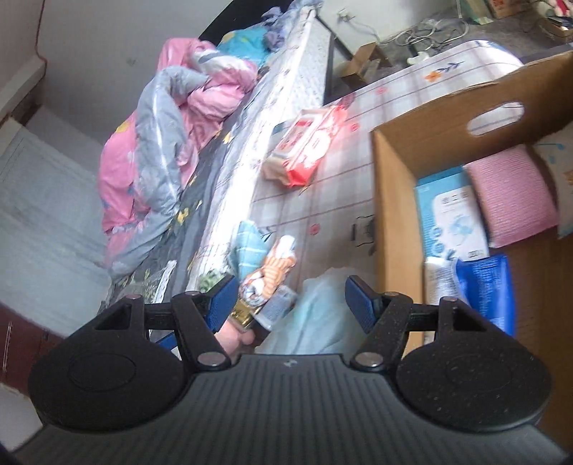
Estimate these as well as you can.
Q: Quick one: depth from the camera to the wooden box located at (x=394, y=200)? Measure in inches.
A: It's 9.4 inches away.
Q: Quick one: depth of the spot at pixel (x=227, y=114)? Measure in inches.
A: It's 42.1 inches away.
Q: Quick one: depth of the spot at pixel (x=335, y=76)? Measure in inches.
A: It's 54.1 inches away.
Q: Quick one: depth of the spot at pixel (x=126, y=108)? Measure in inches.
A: It's 94.4 inches away.
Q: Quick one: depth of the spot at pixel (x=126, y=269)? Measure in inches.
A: It's 42.3 inches away.
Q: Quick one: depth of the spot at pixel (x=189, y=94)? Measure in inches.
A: It's 39.0 inches away.
